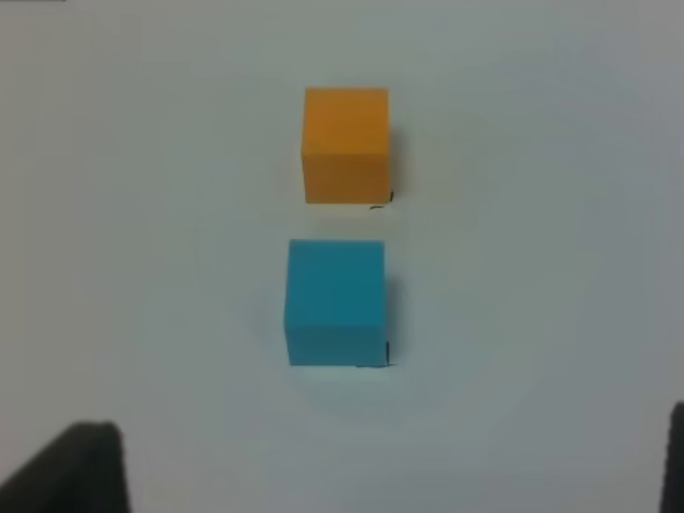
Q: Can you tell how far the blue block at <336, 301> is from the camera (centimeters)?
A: Along the camera's viewing axis, the blue block at <336, 301> is 36.9 cm out.
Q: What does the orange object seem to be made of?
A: It looks like it could be painted wood or plastic.
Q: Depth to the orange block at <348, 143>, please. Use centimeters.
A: The distance between the lens and the orange block at <348, 143> is 41.2 cm.
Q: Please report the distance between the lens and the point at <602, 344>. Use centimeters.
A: The point at <602, 344> lies at roughly 40.0 cm from the camera.
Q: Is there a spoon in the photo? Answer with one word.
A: No
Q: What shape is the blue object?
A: The blue object is shaped like a cube.
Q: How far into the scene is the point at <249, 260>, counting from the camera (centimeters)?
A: As far as I can tell, the point at <249, 260> is 42.8 cm from the camera.
